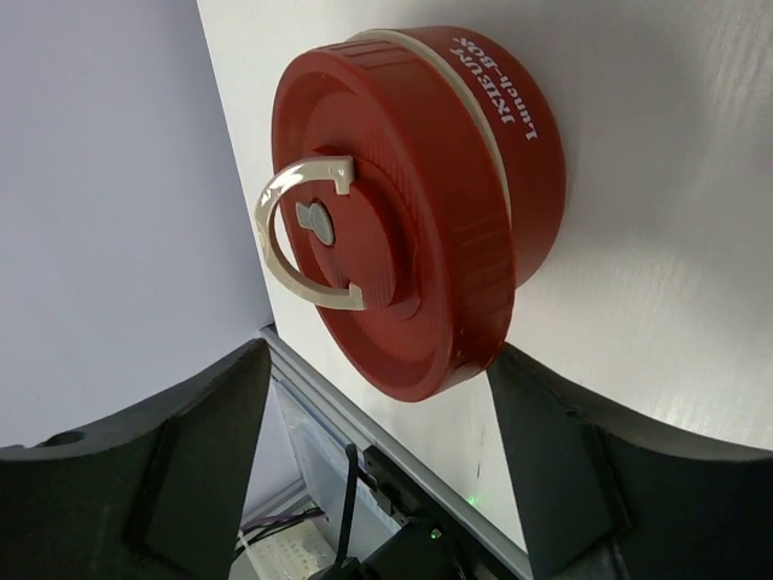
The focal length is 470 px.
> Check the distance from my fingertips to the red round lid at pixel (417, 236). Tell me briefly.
Looks like 47 millimeters.
